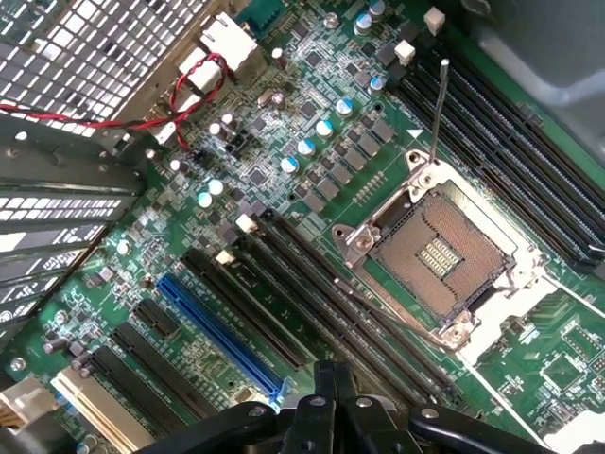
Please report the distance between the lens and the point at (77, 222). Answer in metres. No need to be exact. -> About 0.18m.
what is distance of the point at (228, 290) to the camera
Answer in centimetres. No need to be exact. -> About 20cm.
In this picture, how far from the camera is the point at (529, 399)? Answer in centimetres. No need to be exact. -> About 20cm.
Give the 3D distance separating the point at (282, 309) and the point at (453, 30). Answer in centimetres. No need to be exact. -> About 17cm.
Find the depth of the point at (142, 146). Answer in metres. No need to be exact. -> About 0.20m.
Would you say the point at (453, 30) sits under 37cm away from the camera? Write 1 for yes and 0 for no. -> 1
